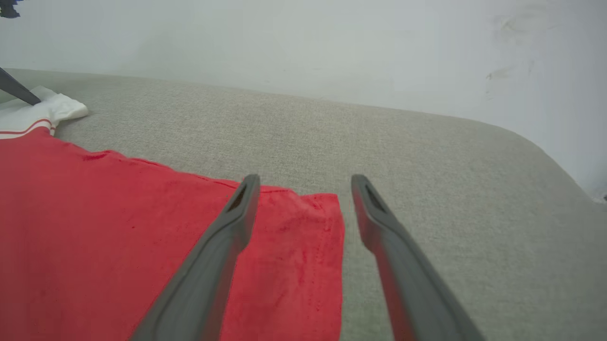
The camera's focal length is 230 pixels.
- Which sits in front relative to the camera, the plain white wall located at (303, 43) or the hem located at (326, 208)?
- the hem
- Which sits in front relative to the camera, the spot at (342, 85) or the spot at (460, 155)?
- the spot at (460, 155)
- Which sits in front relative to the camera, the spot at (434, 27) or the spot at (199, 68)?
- the spot at (434, 27)
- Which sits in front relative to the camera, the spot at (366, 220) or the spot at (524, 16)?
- the spot at (366, 220)
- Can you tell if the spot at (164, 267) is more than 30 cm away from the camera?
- no
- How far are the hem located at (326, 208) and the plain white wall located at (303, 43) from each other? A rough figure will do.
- 41 cm
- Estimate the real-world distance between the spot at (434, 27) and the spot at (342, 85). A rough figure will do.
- 20 cm
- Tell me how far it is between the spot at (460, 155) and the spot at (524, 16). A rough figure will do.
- 35 cm
